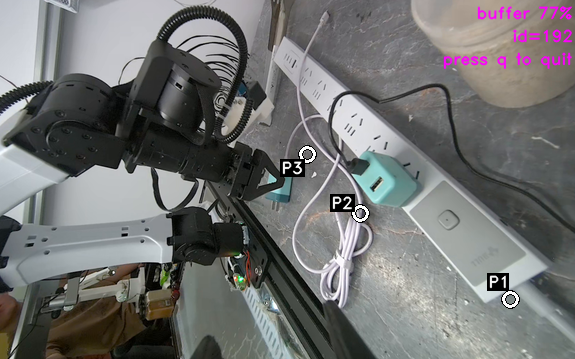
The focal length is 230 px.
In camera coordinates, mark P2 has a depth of 29.1 cm.
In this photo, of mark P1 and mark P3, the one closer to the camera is mark P1.
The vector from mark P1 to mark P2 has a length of 14.2 cm.
